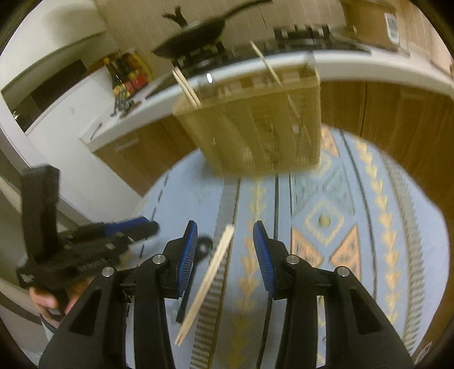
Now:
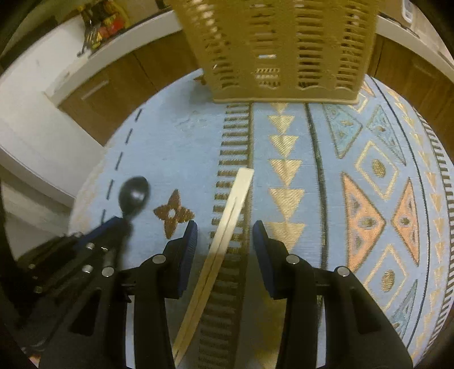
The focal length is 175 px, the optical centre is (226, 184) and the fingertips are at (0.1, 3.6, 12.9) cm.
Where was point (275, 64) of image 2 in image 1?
[249, 153]
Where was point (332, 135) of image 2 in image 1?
[290, 199]
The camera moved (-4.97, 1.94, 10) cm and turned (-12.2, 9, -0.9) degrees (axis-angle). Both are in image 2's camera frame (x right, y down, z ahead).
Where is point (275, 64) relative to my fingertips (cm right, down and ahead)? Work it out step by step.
In image 1: (249, 153)
Lens distortion: too large to triangulate
Depth ~ 13.1 cm
Right of the camera ~ 4.6 cm
Down from the camera ~ -11.2 cm
Offset = (right, down, depth) - fingertips = (4.6, -11.2, 13.1) - (0.1, 3.6, 12.9) = (4.5, -14.8, 0.2) cm
Between the fingers? no
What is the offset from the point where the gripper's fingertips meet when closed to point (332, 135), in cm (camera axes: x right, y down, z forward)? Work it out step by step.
In image 1: (290, 199)
Lens distortion: too large to triangulate
Depth ~ 14.1 cm
Right of the camera ~ 10.2 cm
Down from the camera ~ -4.7 cm
Offset = (right, down, depth) - fingertips = (10.2, -4.7, 14.1) - (0.1, 3.6, 12.9) = (10.1, -8.3, 1.2) cm
Between the fingers? no
